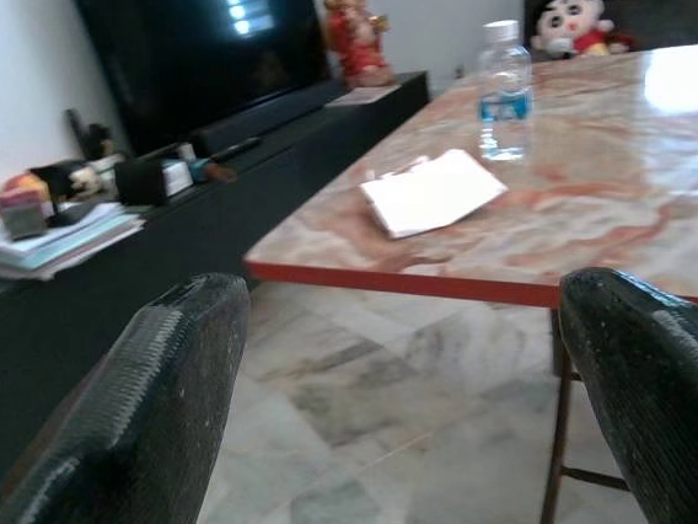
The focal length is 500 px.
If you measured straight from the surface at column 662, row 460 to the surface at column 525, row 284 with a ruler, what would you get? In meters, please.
0.284
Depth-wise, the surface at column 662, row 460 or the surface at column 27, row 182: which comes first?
surface at column 662, row 460
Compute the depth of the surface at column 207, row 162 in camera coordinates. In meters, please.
1.273
